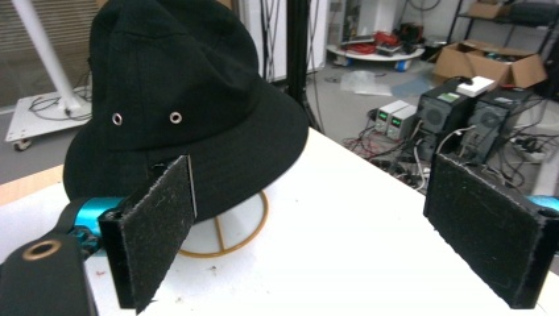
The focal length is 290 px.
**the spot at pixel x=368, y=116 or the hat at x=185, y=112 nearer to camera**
the hat at x=185, y=112

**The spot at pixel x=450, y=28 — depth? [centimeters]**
278.9 centimeters

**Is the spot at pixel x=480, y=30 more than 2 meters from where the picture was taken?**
yes

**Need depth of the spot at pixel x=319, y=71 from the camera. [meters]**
2.753 meters

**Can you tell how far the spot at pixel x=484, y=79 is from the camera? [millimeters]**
1490 millimeters

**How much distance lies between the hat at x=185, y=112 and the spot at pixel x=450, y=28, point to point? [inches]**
131.5 inches

